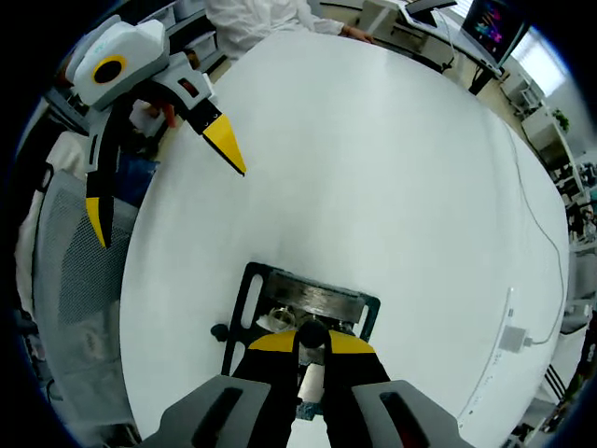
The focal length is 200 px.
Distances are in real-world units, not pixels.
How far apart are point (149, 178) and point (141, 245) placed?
156mm

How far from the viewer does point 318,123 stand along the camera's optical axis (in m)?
0.219

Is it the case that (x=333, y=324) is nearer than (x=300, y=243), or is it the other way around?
(x=333, y=324)

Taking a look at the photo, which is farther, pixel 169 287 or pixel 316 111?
pixel 316 111

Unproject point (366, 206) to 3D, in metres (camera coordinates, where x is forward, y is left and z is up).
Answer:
(0.202, -0.062, 0.032)

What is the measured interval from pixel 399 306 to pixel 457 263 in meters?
0.099

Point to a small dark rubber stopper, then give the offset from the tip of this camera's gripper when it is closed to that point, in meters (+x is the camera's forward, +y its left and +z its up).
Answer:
(312,334), offset (-0.014, 0.001, 0.002)

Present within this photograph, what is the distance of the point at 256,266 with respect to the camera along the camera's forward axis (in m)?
0.184

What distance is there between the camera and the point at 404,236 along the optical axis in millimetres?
199

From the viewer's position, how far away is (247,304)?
18.2cm

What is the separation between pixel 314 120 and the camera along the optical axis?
220 mm

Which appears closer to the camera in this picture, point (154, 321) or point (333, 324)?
point (333, 324)

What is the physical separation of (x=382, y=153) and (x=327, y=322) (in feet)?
0.648

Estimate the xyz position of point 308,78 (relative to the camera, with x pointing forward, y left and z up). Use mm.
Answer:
(235, 0, 245)

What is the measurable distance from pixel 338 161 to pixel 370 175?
41 millimetres

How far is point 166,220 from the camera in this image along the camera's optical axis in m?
0.195

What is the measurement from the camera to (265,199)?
201mm

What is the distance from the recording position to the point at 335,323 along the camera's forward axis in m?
0.142
